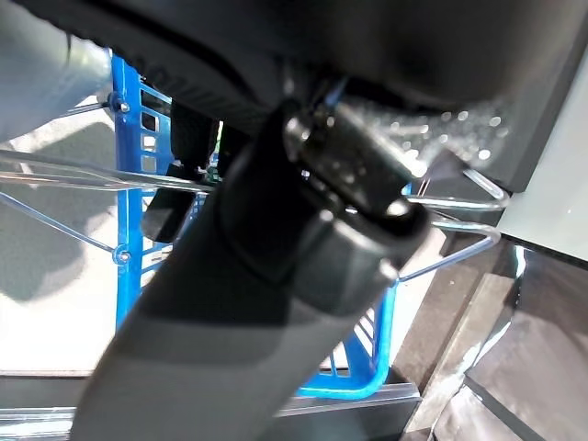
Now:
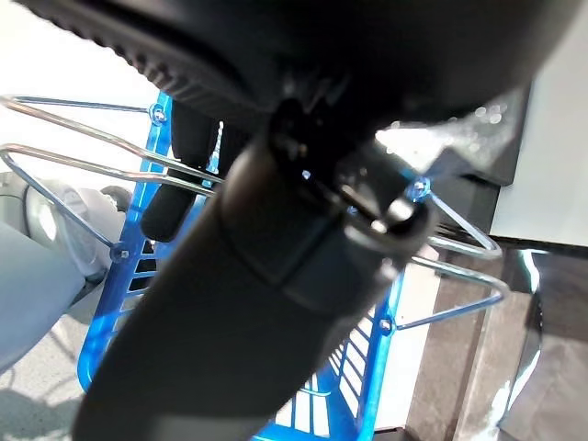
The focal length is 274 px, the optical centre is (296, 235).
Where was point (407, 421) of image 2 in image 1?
[394, 362]
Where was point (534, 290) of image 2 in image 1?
[518, 276]
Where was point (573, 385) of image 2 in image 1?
[531, 351]
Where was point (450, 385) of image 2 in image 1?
[435, 340]
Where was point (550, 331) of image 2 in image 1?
[523, 308]
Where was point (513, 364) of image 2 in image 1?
[487, 330]
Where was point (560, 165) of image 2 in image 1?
[568, 185]
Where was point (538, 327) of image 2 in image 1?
[514, 304]
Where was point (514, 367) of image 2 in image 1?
[488, 333]
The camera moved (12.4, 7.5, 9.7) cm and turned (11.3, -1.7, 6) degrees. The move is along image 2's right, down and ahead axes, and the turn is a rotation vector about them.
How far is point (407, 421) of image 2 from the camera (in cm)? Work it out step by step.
In image 1: (394, 362)
Lens distortion: small
Without the rotation = (394, 362) rotated by (-11.3, 1.7, -6) degrees = (433, 424)
Parallax in x = 433 - 407 = 26 px
Pixels from centre = 433 - 296 = 137 px
Depth = (focal length × move right - pixels from centre × move ahead) / parallax = (274 × 12.4 - 137 × 9.7) / 26 = (3397.6 - 1328.9) / 26 = 2068.7 / 26 = 79.6 cm
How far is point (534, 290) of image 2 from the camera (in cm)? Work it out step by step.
In image 1: (518, 276)
Lens distortion: small
Without the rotation = (518, 276) rotated by (-11.3, 1.7, -6) degrees = (548, 309)
Parallax in y = 309 - 290 = 19 px
Pixels from centre = 309 - 235 = 74 px
Depth = (focal length × move down - pixels from centre × move ahead) / parallax = (274 × 7.5 - 74 × 9.7) / 19 = (2055 - 717.8) / 19 = 1337.2 / 19 = 70.4 cm
